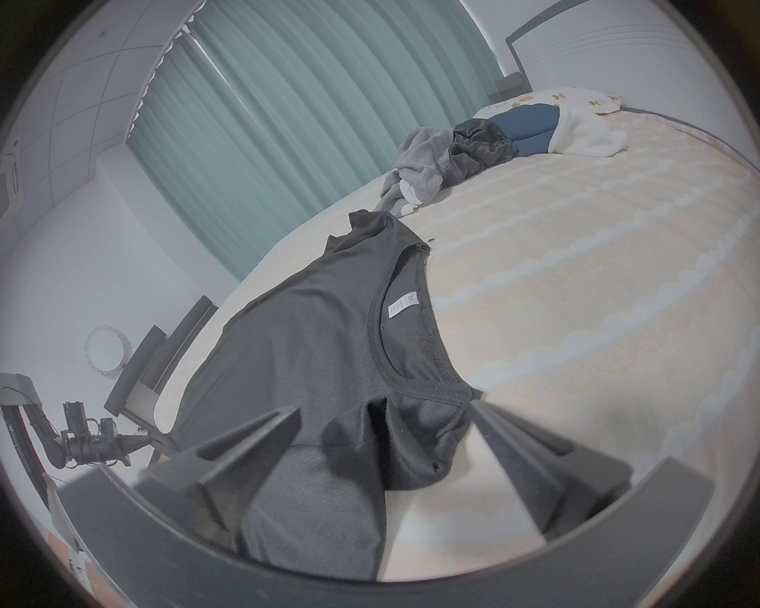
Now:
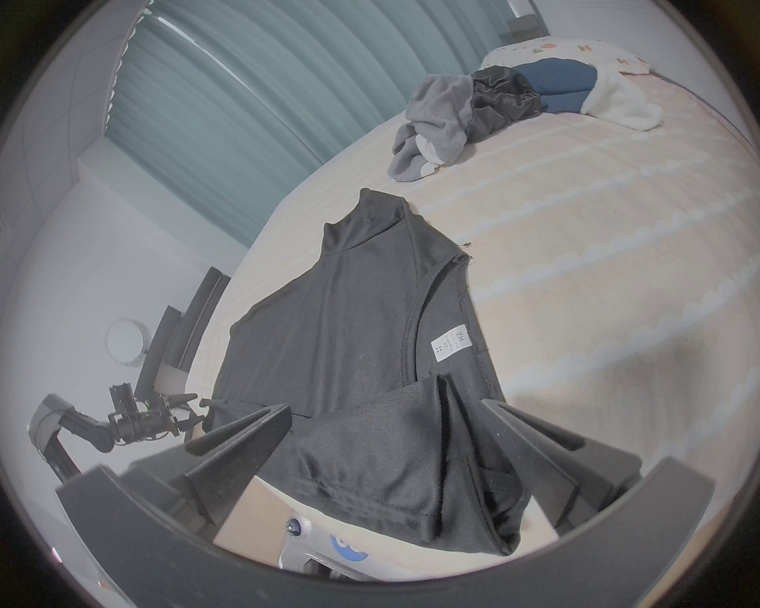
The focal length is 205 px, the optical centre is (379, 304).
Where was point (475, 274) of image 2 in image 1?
[439, 287]
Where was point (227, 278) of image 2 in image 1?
[215, 308]
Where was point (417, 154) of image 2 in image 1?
[400, 198]
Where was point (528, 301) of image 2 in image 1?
[488, 305]
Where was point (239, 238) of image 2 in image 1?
[233, 271]
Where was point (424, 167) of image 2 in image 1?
[405, 207]
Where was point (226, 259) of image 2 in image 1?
[218, 290]
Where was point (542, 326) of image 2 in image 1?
[503, 325]
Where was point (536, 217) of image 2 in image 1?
[498, 236]
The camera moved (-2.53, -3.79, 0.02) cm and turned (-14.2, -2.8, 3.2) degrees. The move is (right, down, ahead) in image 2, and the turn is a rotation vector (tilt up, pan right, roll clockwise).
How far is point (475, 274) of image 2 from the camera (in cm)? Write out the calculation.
In image 1: (439, 287)
Lens distortion: small
Corrected for the turn = (439, 287) rotated by (14.2, 2.8, -3.2) degrees = (451, 229)
Disparity in y = 229 - 274 = -45 px
Pixels from centre = 229 - 304 = -75 px
Depth = (focal length * move down - pixels from centre * move ahead) / disparity = (205 * (-3.79) - (-75) * 0.02) / (-45) = (-776.95 - (-1.5)) / (-45) = -775.45 / (-45) = 17.2 cm
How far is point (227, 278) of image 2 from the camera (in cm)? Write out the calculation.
In image 1: (215, 308)
Lens distortion: too large to triangulate
Depth by eye ~ 208.6 cm
